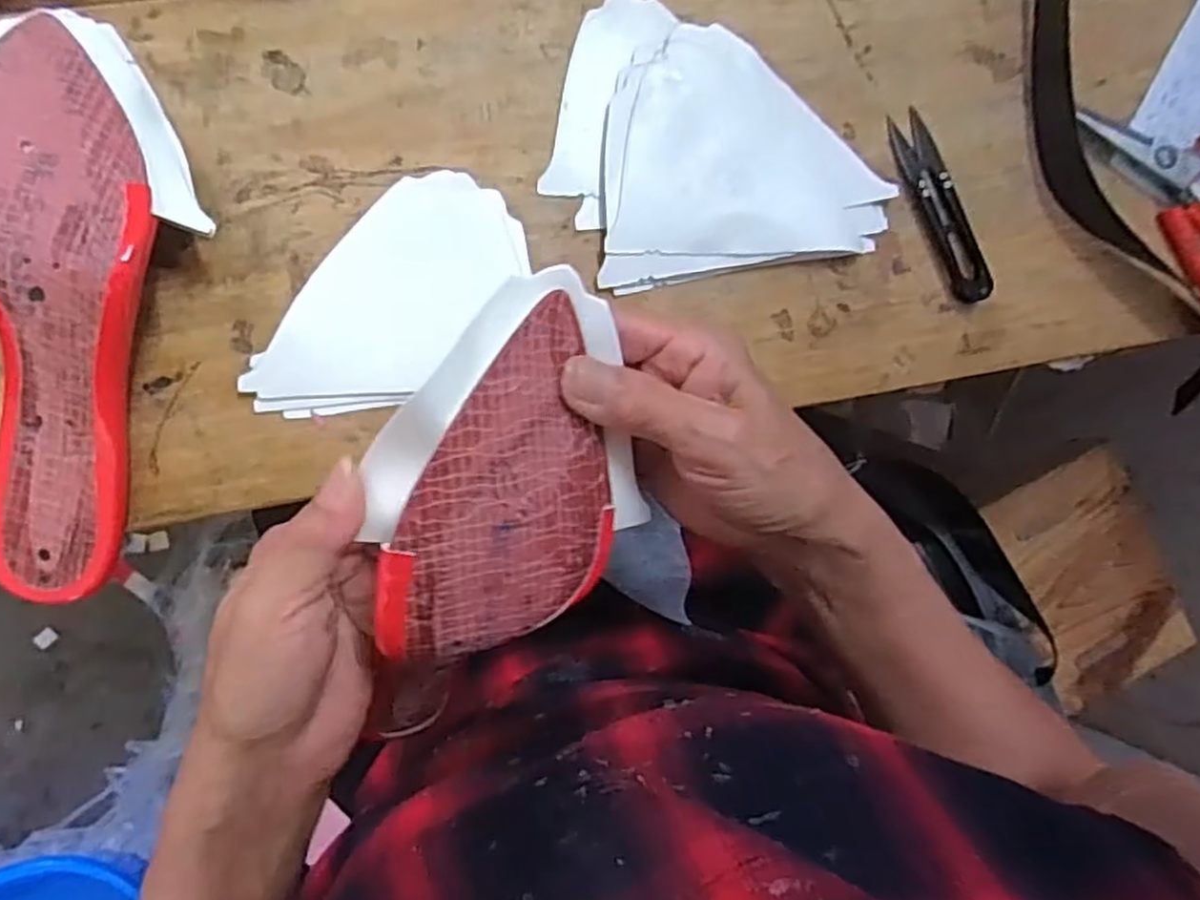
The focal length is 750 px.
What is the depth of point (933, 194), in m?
0.392
